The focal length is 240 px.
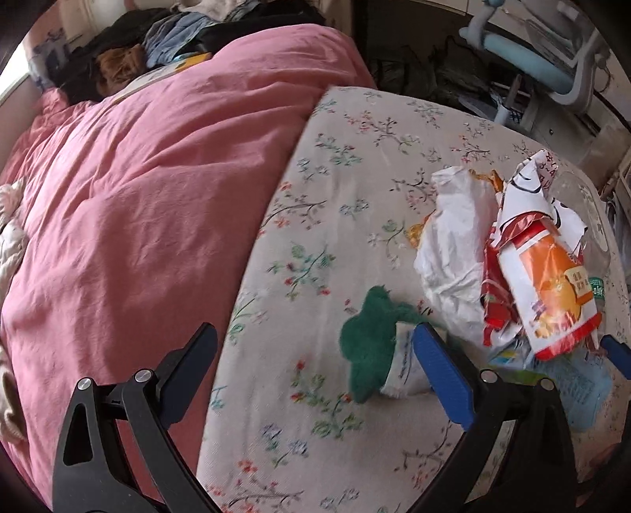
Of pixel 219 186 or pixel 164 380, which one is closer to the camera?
pixel 164 380

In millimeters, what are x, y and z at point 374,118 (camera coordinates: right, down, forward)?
(67, -152, 231)

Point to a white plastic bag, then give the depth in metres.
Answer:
[454, 253], 0.132 metres

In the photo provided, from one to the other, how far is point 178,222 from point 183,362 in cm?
10.9

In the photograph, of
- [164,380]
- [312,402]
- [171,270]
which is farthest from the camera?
[171,270]

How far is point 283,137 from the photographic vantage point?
213mm

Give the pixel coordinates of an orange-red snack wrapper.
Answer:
(548, 288)

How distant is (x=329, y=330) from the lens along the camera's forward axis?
14.0 cm

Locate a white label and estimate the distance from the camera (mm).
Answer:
(400,365), 105 mm

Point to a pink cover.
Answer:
[138, 197]

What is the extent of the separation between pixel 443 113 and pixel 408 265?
8.86 inches

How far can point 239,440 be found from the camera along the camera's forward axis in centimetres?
10.8

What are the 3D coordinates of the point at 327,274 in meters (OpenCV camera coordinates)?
(0.009, 0.011, 0.156)

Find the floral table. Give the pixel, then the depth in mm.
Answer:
(316, 395), 123 mm

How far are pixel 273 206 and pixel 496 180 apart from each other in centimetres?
19.8

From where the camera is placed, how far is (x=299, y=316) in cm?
14.4

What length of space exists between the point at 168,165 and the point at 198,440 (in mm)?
209

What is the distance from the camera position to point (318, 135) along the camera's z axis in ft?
0.717

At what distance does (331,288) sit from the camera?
152 mm

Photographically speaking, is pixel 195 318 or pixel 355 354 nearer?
pixel 355 354

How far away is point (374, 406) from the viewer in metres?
0.118

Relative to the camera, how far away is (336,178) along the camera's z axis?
193 millimetres
